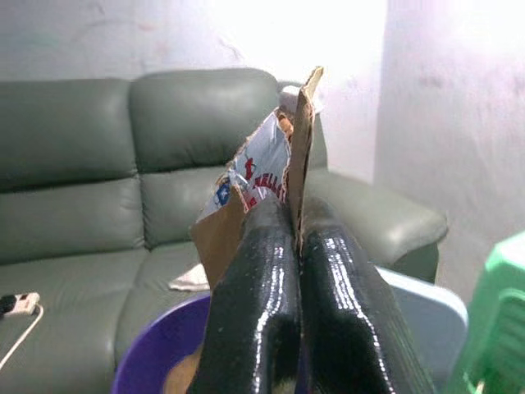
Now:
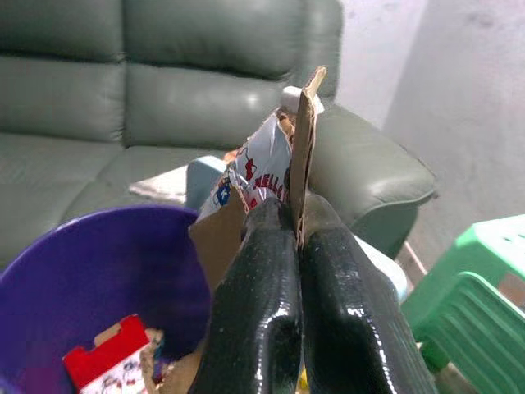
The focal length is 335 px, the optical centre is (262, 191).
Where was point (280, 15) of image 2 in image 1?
[268, 109]
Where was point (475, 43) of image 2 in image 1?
[433, 99]
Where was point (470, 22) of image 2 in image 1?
[423, 84]
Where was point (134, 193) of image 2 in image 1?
[175, 289]
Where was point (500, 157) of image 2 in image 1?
[489, 186]
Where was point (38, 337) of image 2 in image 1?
out of view
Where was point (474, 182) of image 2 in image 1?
[474, 213]
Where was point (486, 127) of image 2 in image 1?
[467, 164]
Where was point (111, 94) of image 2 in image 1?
[130, 205]
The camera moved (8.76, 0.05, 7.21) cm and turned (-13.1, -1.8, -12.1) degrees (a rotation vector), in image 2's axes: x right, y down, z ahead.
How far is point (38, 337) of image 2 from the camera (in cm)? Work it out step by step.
Same point in image 1: out of view, so can't triangulate
Depth ≈ 40.4 cm
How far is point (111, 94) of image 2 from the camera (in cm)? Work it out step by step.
Same point in image 1: (130, 205)
Lens distortion: small
With the camera's turn undone = (130, 205) rotated by (13.1, 1.8, 12.1) degrees = (147, 101)
Disparity in x = 147 - 111 = 36 px
Pixels from centre = 147 - 262 = -115 px
Depth = (focal length * move right - pixels from centre * move ahead) / disparity = (335 * 8.76 - (-115) * 7.21) / 36 = (2934.6 - (-829.15)) / 36 = 3763.75 / 36 = 104.5 cm
